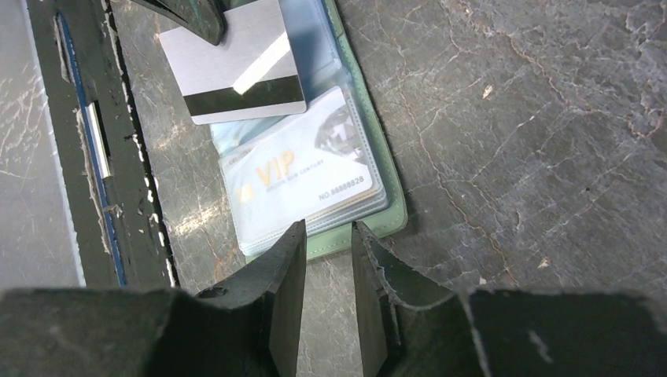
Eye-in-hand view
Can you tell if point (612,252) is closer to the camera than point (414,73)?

Yes.

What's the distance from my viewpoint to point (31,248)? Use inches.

13.8

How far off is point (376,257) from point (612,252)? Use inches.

3.6

